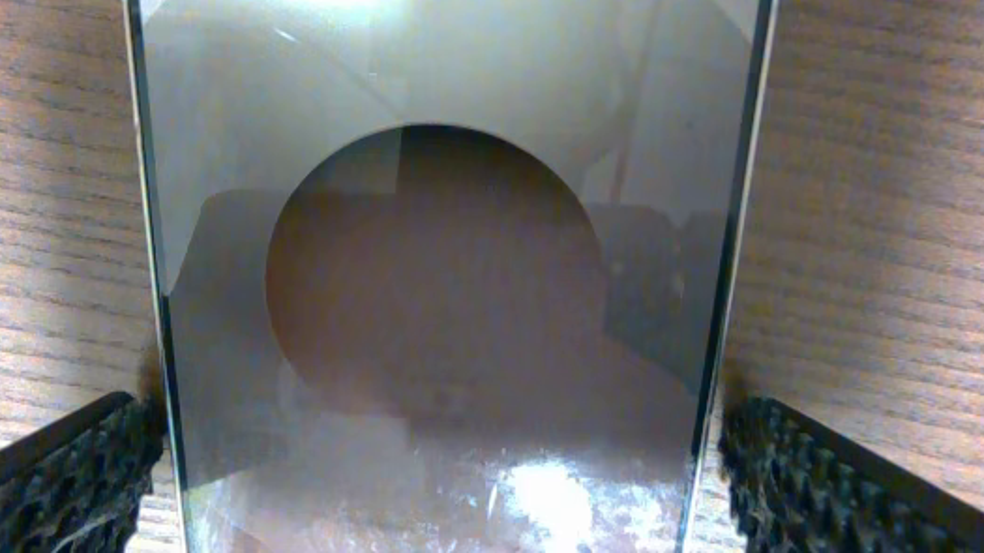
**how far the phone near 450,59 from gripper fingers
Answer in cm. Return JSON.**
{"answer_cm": 5.7}

